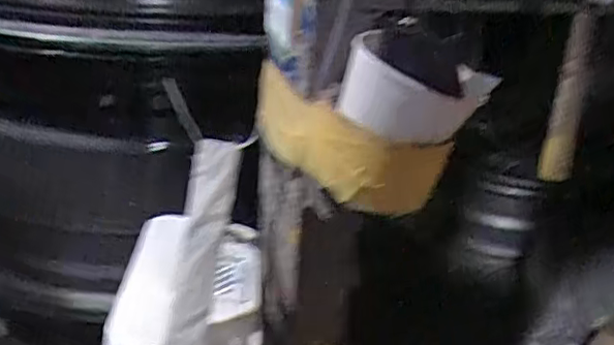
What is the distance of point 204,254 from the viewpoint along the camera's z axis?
41.5 cm

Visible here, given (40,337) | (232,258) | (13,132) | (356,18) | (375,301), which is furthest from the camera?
(375,301)

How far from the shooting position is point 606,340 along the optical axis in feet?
3.175

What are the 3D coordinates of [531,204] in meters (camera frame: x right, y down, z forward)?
(0.384, 0.054, 1.074)

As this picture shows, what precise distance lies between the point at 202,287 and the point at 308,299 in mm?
93

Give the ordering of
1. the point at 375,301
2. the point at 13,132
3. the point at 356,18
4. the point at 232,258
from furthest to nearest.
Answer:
the point at 375,301
the point at 13,132
the point at 232,258
the point at 356,18

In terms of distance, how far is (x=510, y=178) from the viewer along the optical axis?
1003 millimetres

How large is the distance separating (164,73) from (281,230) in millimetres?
216

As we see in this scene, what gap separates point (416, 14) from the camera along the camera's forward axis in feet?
1.352

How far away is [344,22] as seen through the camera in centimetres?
38.9

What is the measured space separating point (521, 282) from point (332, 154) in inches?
36.85

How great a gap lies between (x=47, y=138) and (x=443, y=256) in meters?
0.688

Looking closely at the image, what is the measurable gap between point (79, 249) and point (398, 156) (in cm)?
43.4

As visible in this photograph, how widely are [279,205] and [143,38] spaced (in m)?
0.209

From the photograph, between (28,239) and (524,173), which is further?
(524,173)

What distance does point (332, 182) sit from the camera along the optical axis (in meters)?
0.385

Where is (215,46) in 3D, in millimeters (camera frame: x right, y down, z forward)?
(-83, -114, 571)

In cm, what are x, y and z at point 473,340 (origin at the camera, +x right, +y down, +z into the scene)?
(33.2, 33.4, 124.9)

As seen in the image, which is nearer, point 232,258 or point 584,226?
point 232,258

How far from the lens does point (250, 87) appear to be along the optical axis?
0.626 meters

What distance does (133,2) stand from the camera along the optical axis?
548 millimetres

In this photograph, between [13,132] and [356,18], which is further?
[13,132]
